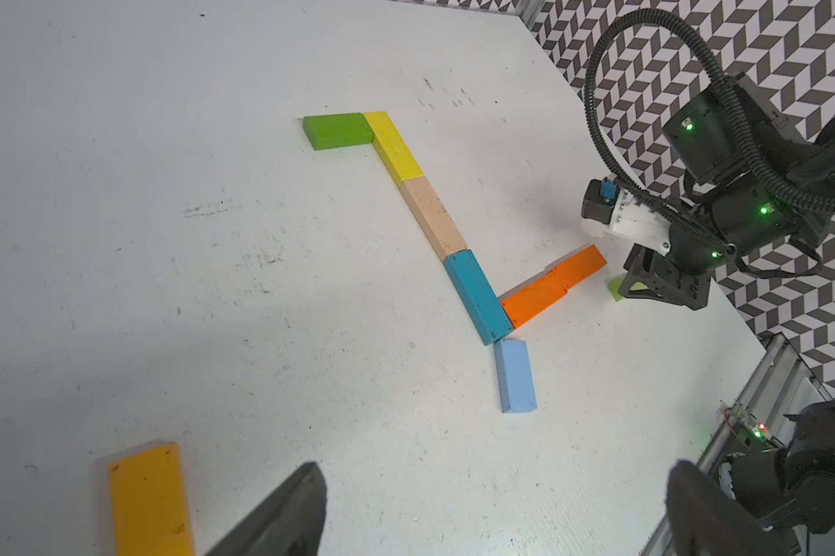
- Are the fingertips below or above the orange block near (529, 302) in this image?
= Below
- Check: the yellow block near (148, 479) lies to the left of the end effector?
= Yes
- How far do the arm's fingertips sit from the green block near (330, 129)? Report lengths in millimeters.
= 372
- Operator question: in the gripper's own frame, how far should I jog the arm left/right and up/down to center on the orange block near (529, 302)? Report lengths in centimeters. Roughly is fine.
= 6 right, then 15 down
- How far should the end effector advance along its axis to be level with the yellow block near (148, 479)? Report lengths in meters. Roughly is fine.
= 0.08
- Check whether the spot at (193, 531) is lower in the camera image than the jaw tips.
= Yes
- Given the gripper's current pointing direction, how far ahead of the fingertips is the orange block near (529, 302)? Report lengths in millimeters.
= 281
